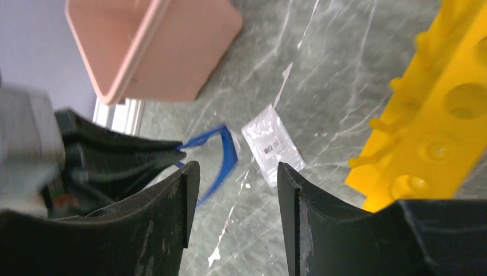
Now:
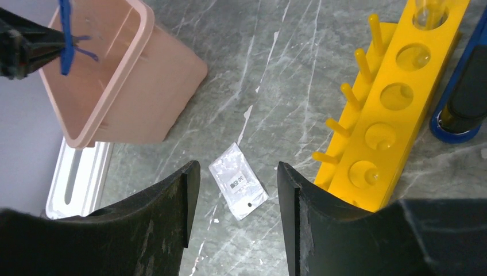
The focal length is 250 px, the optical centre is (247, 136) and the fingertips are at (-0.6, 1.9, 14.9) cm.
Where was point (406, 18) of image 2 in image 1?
out of view
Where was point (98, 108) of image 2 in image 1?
[125, 62]
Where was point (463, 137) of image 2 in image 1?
out of view
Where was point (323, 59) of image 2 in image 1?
[385, 6]
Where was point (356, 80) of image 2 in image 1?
[428, 31]
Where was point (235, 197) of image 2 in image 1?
[269, 163]
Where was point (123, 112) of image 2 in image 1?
[152, 67]
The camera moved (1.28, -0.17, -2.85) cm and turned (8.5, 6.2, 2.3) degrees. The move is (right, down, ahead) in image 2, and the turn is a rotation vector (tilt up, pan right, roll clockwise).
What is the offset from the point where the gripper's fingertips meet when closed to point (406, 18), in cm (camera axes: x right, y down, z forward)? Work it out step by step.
In image 1: out of view, so can't triangulate
Estimated depth ≈ 19.2 cm
Right of the camera ≈ 12.4 cm
Down from the camera ≈ -9.2 cm
From the fingertips = (right, down, depth) − fingertips = (12.4, -9.2, 19.2) − (-0.6, 1.9, 14.9) = (13.0, -11.1, 4.3) cm
Is that point where the fingertips would close? no
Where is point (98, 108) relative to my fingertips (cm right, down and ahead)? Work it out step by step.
In image 1: (125, 62)
Lens distortion: small
Without the rotation = (125, 62) rotated by (-8.5, -6.2, -2.3) degrees = (92, 103)
Parallax in x = 92 − 98 = -6 px, too small to triangulate
Estimated depth ≈ 31.1 cm
Right of the camera ≈ -18.8 cm
Down from the camera ≈ -3.5 cm
From the fingertips = (right, down, depth) − fingertips = (-18.8, -3.5, 31.1) − (-0.6, 1.9, 14.9) = (-18.2, -5.4, 16.2) cm
Is that point where the fingertips would close? no
